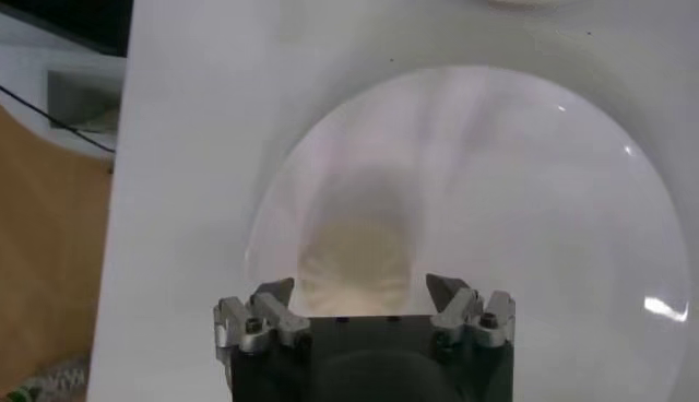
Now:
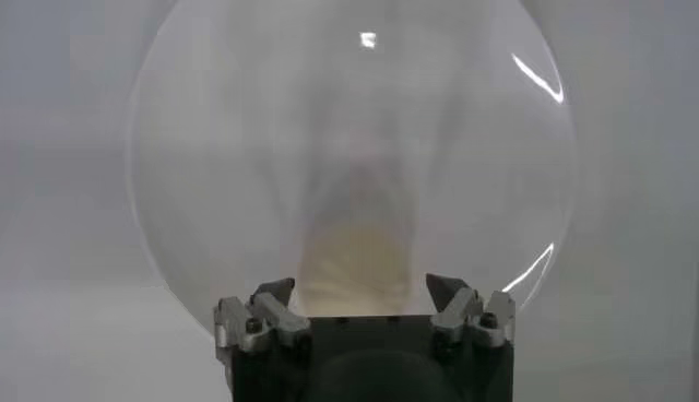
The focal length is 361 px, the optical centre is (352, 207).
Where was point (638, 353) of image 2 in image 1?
out of view
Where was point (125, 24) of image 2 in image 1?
[250, 148]
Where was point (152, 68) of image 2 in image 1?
[272, 199]
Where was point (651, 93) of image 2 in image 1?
out of view
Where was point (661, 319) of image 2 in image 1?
out of view
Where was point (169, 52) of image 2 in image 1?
[287, 185]
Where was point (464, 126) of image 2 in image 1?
[561, 257]
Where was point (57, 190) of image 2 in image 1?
[182, 288]
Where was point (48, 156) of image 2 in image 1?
[178, 259]
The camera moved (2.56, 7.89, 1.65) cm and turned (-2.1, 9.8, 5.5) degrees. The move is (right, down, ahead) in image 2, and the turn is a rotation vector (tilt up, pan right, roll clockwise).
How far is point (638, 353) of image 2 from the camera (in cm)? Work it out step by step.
In image 1: out of view, so can't triangulate
Estimated depth ≈ 33.0 cm
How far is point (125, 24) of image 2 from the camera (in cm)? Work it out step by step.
In image 1: (250, 148)
Lens distortion: small
Without the rotation = (250, 148) rotated by (2.1, -9.8, -5.5) degrees = (172, 144)
Disparity in y = 144 - 24 = 120 px
Pixels from centre = 144 - 207 = -63 px
Depth = (focal length * move down - pixels from centre * move ahead) / disparity = (361 * 7.89 - (-63) * 1.65) / 120 = (2848.29 - (-103.95)) / 120 = 2952.24 / 120 = 24.6 cm
